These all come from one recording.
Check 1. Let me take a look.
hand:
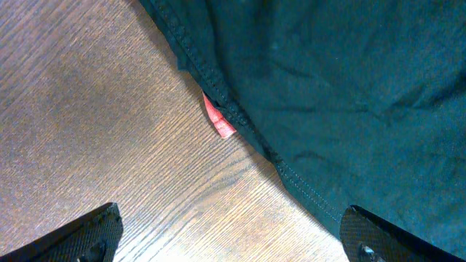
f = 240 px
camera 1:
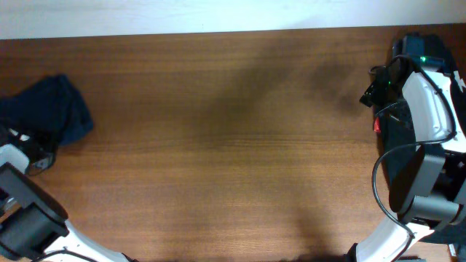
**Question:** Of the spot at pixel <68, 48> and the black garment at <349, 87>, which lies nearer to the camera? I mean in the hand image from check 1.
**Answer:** The spot at pixel <68, 48>.

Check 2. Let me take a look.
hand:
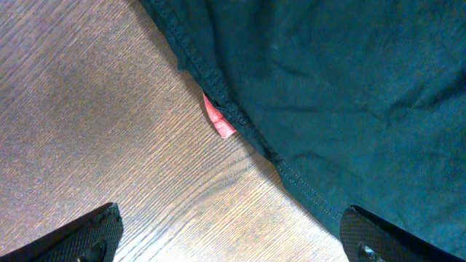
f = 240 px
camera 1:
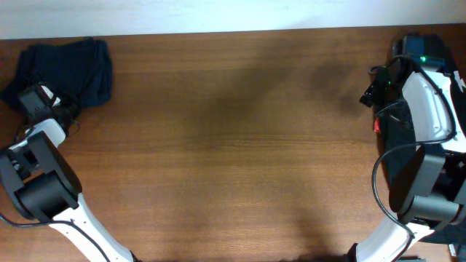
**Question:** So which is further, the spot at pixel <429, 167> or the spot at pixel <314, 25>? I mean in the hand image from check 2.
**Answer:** The spot at pixel <429, 167>.

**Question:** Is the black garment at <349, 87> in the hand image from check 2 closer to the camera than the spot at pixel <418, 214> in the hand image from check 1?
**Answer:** Yes.

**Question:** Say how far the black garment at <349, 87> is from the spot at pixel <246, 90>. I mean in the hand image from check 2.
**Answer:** 3.8 inches.

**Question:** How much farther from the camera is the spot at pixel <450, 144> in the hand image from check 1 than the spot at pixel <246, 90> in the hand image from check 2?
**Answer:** 2.0 inches.

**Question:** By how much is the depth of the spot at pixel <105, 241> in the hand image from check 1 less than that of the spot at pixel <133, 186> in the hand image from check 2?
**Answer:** 4.8 inches.

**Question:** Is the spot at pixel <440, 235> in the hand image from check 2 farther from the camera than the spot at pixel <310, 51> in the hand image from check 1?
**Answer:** Yes.

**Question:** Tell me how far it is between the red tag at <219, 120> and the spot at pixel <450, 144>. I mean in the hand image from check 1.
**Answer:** 9.0 inches.

